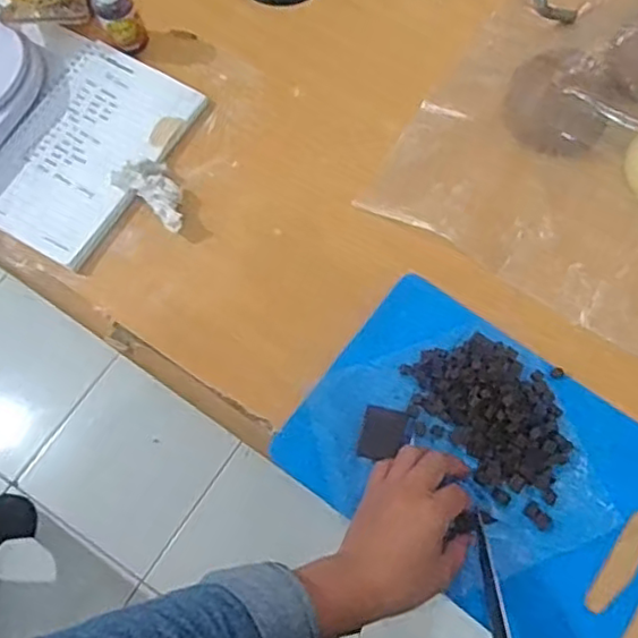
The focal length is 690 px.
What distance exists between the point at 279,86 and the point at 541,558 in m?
0.500

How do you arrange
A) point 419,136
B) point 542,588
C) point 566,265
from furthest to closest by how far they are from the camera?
point 419,136 → point 566,265 → point 542,588

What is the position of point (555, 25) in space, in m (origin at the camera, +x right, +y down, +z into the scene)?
(0.245, -0.303, 0.676)

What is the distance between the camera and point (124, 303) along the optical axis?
0.637 metres

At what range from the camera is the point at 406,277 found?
60.9 centimetres

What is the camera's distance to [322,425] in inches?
22.16

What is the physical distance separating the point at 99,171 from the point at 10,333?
0.946m

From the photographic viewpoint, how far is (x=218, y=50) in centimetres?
71.5

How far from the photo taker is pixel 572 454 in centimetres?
54.7

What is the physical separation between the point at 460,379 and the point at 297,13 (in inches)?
17.25

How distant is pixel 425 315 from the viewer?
1.964 feet

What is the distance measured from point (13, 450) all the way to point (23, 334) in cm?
24.0

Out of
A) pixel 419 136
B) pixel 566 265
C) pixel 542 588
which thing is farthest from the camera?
pixel 419 136

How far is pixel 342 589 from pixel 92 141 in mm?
471

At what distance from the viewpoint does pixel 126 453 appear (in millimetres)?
1338

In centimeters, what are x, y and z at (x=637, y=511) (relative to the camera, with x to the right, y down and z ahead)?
(25.2, 15.1, 53.1)

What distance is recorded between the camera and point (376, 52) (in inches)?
28.17

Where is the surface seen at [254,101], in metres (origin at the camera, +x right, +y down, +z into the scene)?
(-0.062, -0.220, 0.693)

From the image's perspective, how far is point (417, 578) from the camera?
1.569ft

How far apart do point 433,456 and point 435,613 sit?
0.793 meters

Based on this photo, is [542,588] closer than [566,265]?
Yes

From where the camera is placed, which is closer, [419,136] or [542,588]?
[542,588]
